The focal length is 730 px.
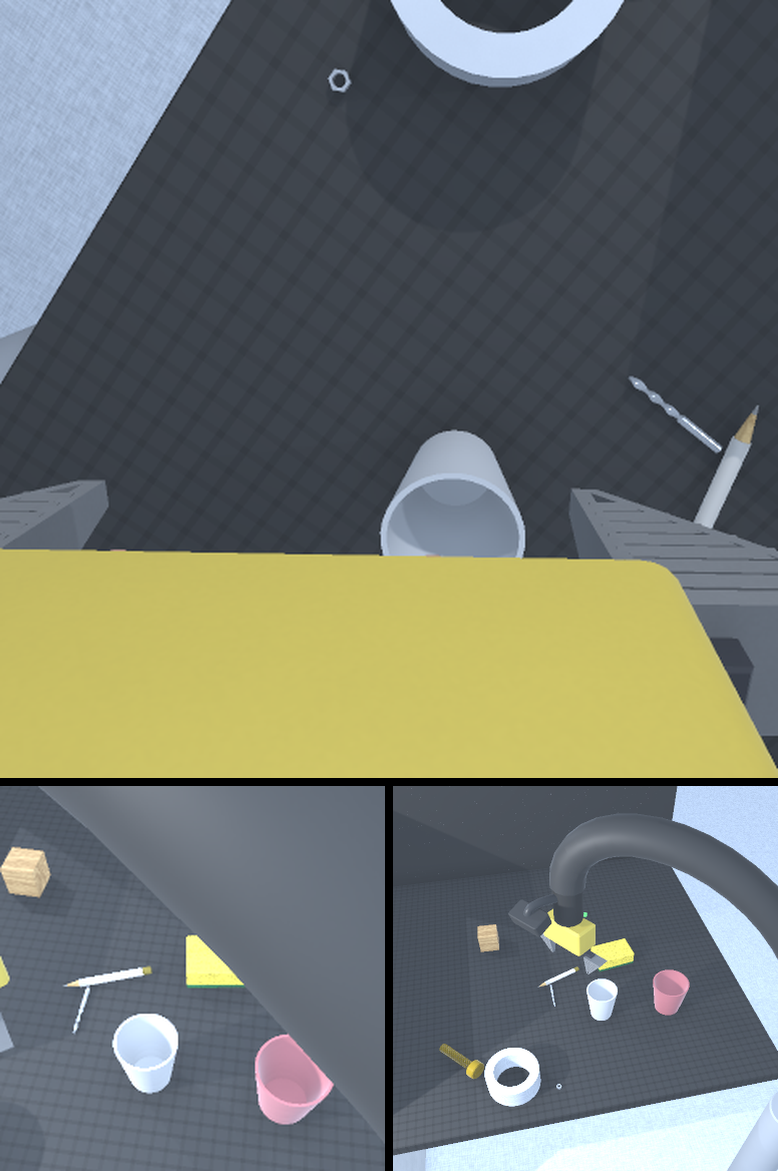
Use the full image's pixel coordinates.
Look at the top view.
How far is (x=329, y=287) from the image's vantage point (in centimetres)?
40.7

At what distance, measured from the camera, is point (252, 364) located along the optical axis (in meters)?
0.425

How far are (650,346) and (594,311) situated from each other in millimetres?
38

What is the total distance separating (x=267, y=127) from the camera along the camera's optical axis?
384 mm

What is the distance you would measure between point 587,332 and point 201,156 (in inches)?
8.92

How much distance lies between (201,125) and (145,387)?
5.94 inches

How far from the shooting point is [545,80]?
36.3cm

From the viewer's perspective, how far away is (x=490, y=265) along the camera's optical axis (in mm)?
394

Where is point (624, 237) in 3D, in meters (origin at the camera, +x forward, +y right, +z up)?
(0.382, 0.125, 0.081)

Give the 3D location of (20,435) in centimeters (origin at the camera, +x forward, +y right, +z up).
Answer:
(45.4, -21.9, -2.7)

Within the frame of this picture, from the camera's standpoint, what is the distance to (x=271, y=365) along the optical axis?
42.4 cm

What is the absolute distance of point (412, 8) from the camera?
0.316 metres

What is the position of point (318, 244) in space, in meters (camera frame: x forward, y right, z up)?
(0.400, -0.038, 0.079)

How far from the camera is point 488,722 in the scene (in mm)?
53

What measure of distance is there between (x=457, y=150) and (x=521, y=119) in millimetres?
36

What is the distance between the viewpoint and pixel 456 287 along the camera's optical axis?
1.311ft
